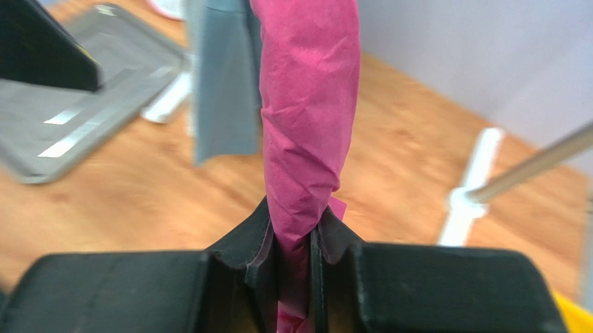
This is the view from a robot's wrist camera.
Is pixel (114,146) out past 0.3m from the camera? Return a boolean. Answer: true
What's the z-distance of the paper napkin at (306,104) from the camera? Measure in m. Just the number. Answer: 0.075
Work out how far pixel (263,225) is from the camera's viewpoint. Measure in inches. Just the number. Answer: 3.9
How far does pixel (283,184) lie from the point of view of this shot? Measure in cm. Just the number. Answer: 8.5
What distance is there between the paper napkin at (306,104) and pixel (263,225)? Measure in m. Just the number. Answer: 0.045
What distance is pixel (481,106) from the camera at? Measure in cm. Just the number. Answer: 61.2
